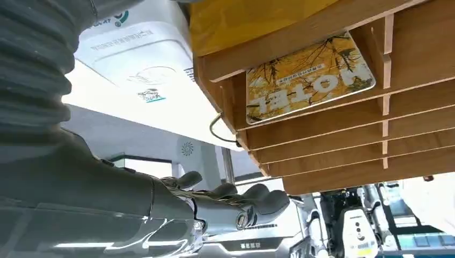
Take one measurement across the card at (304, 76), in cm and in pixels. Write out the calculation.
Physical span ≈ 5.4 cm
Edge pixels: (247, 95), (363, 58)
Apparent span = √((363 - 247)² + (95 - 58)²) = 122 px
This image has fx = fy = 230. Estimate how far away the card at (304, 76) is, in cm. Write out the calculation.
Distance from the camera = focal length × physical span / apparent span = 230 × 5.4 / 122 = 10.2 cm
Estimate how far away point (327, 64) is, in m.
0.11
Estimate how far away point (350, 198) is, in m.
1.96
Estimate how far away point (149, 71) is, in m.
0.19
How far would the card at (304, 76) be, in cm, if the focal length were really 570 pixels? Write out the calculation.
Distance from the camera = focal length × physical span / apparent span = 570 × 5.4 / 122 = 25.2 cm
